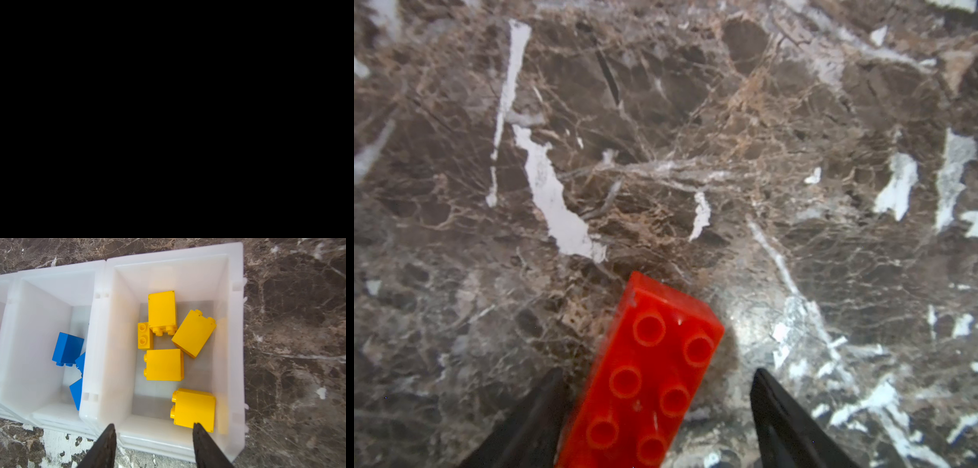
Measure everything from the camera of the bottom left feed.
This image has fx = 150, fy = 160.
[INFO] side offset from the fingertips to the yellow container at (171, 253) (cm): 1.8 right
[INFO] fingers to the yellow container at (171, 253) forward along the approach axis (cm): 8.6
